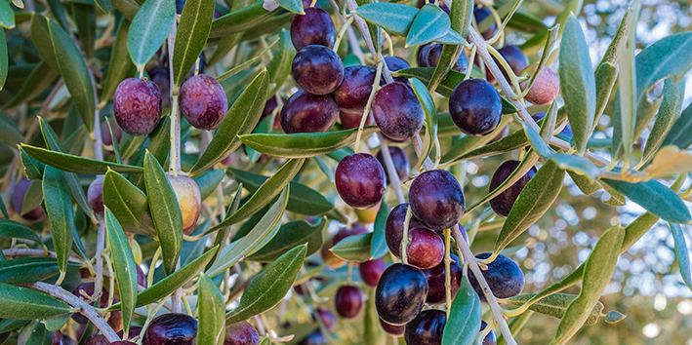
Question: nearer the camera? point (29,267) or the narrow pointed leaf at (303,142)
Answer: narrow pointed leaf at (303,142)

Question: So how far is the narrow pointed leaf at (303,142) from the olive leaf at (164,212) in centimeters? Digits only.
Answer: 5.6

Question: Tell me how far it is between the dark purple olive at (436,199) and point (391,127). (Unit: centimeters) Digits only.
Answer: 3.2

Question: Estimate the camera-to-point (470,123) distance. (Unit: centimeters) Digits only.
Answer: 31.1

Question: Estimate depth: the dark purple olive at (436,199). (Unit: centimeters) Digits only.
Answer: 30.5

